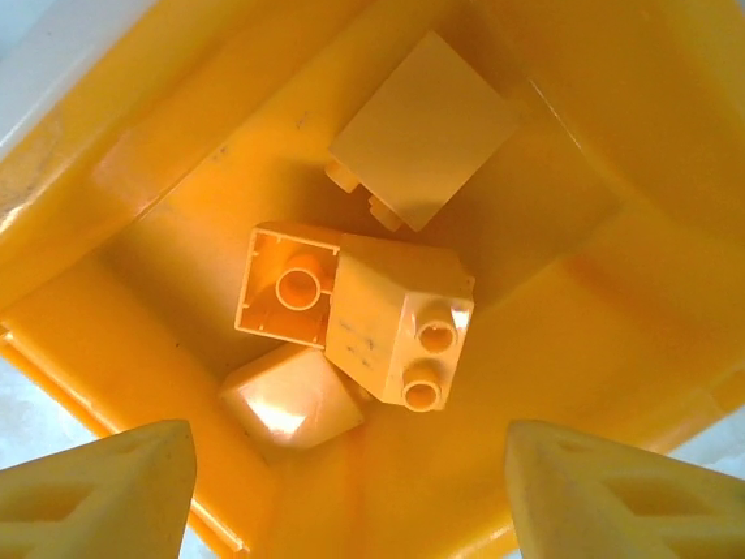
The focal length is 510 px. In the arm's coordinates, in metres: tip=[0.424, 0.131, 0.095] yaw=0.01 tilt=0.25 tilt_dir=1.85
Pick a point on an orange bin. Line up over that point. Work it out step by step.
Orange bin: pixel (581, 90)
Spot straight below the gripper: (358, 363)
Error right in the image ≈ 0.060 m
Error up in the image ≈ 0.068 m
Image right, in the arm's axes = (cos(yaw), sin(yaw)) = (cos(0.01), sin(0.01)) = (1.000, 0.010)
Image up, in the arm's axes = (-sin(yaw), cos(yaw)) = (-0.010, 1.000)
Move = error right * image right + error up * image up = 0.060 * (1.000, 0.010) + 0.068 * (-0.010, 1.000) = (0.059, 0.069) m
Goal = tip + move = (0.424, 0.131) + (0.059, 0.069) = (0.483, 0.200) m
Length of the move = sqrt(0.059^2 + 0.069^2) = 0.091 m
Already lined up (within 0.02 m)? 0.091 >= 0.02, so no
